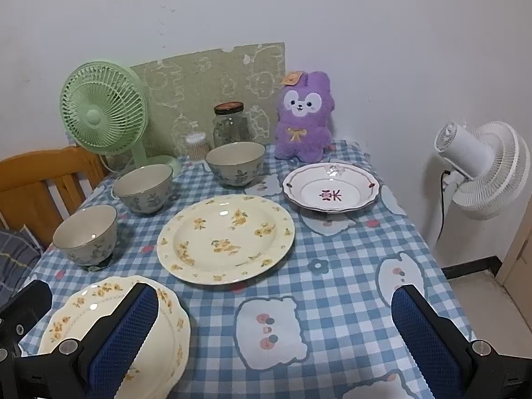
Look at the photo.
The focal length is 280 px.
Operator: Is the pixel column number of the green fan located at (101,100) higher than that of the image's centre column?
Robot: no
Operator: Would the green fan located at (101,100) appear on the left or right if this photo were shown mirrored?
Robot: right
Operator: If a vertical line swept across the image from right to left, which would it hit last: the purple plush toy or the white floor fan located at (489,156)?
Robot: the purple plush toy
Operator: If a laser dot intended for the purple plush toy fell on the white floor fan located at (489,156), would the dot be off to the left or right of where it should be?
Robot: right
